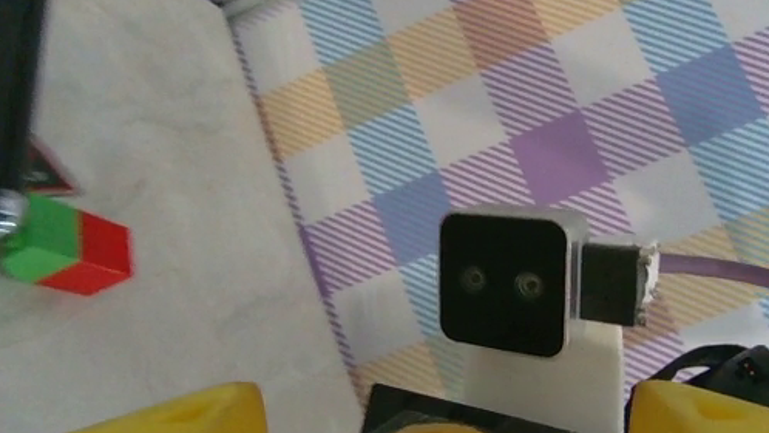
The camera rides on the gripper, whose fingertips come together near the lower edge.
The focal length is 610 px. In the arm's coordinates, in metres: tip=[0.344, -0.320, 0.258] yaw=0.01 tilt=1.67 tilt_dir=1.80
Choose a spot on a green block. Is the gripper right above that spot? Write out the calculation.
Green block: at (44, 246)
Going straight down, the gripper lands: below the picture
Error right in the picture ≈ -0.049 m
Error up in the picture ≈ 0.197 m
Picture right, in the arm's axes = (cos(yaw), sin(yaw)) = (cos(0.01), sin(0.01)) = (1.000, 0.010)
Picture up, in the arm's axes = (-sin(yaw), cos(yaw)) = (-0.010, 1.000)
Move = error right × picture right + error up × picture up = -0.049 × (1.000, 0.010) + 0.197 × (-0.010, 1.000) = (-0.051, 0.197) m
Goal = tip + move = (0.344, -0.320) + (-0.051, 0.197) = (0.293, -0.123) m
Distance to move = √((-0.051)² + 0.197²) = 0.203 m
Lined up (within 0.02 m)? 0.203 ≥ 0.02, so no
